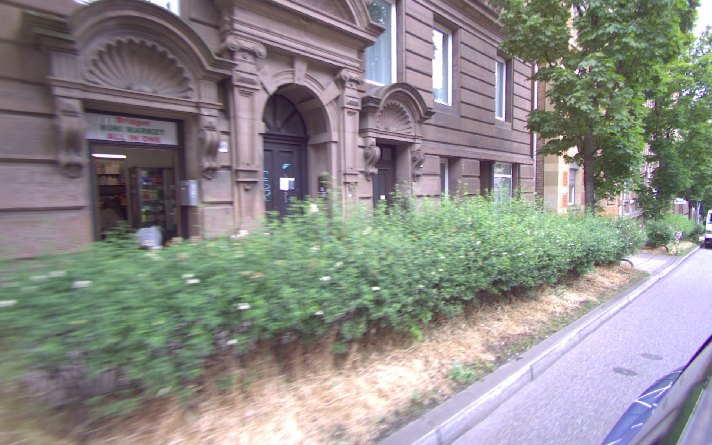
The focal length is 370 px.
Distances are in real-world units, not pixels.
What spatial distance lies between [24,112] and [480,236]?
4827 mm

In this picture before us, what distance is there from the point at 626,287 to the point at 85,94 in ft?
30.2

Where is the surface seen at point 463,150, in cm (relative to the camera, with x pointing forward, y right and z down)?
(965, 295, -170)

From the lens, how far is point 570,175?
16.3 meters

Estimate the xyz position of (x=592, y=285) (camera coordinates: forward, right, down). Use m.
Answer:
(6.90, 4.52, 1.21)

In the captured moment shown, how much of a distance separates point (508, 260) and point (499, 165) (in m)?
9.49

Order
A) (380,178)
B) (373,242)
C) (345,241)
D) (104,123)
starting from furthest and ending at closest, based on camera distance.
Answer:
(380,178), (104,123), (373,242), (345,241)

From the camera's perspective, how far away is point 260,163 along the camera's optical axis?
563cm

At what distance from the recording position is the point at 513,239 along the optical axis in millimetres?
4190

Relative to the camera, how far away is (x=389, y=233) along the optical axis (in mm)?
2941

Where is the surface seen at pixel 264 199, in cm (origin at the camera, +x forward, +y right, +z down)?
(571, -134, -28)

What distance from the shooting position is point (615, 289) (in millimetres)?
6820

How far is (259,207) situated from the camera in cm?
553

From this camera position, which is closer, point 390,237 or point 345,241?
point 345,241

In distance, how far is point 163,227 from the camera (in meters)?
5.81

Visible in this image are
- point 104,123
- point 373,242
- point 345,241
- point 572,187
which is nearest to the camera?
point 345,241

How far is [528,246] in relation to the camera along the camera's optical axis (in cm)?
434

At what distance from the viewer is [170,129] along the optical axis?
16.7 feet

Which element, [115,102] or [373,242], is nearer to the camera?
[373,242]

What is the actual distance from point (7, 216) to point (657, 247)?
2009cm

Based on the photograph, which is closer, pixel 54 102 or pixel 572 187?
pixel 54 102

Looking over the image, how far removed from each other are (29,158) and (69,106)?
645mm

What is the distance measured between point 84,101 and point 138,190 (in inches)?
81.5
